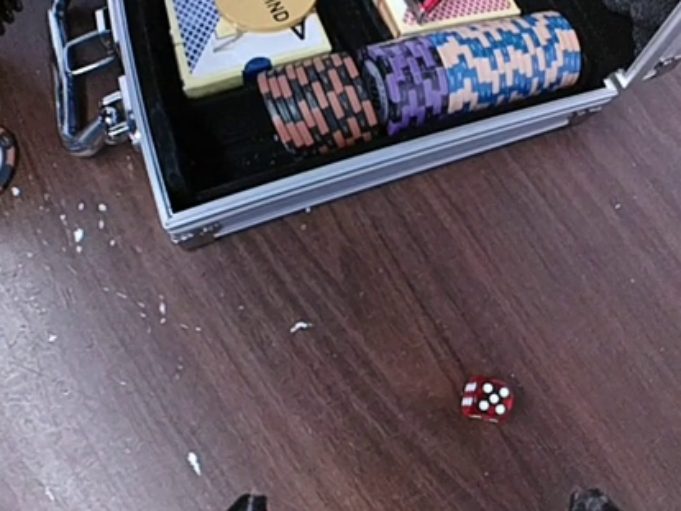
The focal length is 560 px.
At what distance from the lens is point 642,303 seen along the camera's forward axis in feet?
0.769

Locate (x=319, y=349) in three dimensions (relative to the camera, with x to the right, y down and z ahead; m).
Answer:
(-0.009, 0.037, 0.218)

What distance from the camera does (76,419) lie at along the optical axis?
7.94 inches

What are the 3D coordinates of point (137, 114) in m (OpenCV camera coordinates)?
(-0.079, -0.053, 0.201)

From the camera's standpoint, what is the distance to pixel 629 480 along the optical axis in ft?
0.696

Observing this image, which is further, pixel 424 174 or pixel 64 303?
pixel 424 174

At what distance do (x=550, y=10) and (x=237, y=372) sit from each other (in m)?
0.209

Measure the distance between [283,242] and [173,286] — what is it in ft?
0.160

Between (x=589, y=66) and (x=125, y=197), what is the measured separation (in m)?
0.214

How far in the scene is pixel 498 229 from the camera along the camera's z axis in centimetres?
23.8

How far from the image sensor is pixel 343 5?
0.252m

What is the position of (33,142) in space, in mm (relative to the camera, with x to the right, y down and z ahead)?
(-144, -50, 229)

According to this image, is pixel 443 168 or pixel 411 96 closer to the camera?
pixel 411 96

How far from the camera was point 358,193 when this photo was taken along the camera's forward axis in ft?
0.775

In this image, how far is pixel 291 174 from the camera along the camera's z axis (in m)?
0.207

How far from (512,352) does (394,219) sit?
0.247 feet

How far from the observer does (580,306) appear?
23.2 cm

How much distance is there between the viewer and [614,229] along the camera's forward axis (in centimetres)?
24.3

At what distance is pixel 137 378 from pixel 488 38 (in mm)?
197

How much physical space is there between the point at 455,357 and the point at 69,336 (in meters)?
0.158
